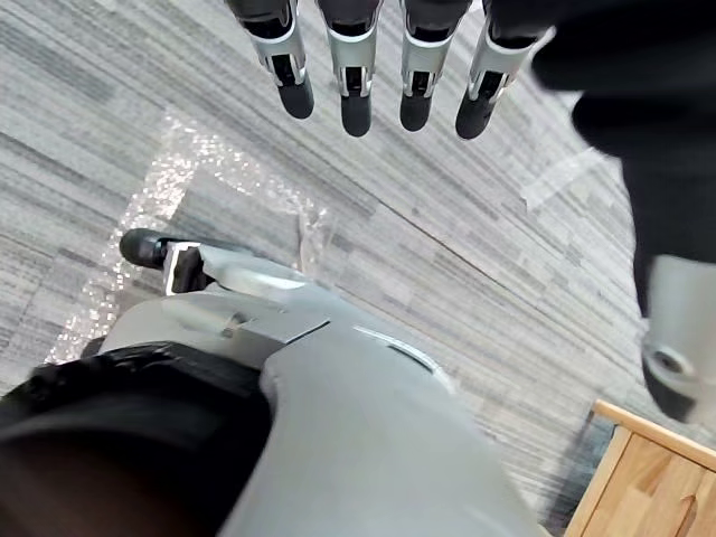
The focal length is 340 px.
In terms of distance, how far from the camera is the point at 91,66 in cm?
45.0

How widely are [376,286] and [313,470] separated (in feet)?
1.816

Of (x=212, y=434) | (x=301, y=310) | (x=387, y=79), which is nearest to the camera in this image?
(x=212, y=434)

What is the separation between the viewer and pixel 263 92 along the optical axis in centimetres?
52.9

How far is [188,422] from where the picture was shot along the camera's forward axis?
9.6cm

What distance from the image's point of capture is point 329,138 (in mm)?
572

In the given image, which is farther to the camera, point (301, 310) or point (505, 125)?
point (505, 125)

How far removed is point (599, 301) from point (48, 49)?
1161 mm

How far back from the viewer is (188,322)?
6.60 inches

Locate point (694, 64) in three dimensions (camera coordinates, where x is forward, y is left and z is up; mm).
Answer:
(74, -73, 48)

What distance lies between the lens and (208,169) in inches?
20.03

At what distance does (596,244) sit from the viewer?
85.8 cm

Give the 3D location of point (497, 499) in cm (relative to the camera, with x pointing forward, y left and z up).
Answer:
(8.3, -3.2, -5.4)

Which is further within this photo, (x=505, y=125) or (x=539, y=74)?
(x=505, y=125)

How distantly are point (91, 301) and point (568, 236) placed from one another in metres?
0.946

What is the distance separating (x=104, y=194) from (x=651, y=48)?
22.84 inches

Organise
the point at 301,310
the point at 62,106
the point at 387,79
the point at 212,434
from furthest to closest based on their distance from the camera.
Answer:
the point at 387,79 → the point at 62,106 → the point at 301,310 → the point at 212,434

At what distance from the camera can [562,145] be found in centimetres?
78.4

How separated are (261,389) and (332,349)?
0.100ft

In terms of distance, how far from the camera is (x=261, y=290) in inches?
10.97

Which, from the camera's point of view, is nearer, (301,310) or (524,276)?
(301,310)

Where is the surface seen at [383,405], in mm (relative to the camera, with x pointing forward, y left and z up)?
(99, -5, -37)

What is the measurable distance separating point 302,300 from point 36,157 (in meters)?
0.461
